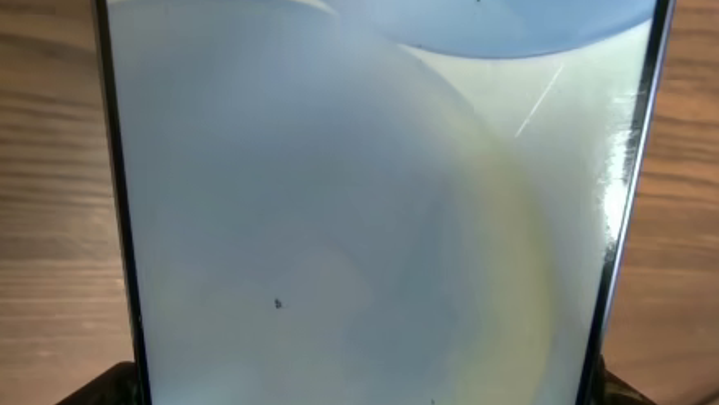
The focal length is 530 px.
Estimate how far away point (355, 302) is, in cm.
8.1
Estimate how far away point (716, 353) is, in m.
0.31
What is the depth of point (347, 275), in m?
0.08
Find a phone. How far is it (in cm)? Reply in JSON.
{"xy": [381, 66], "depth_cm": 6.9}
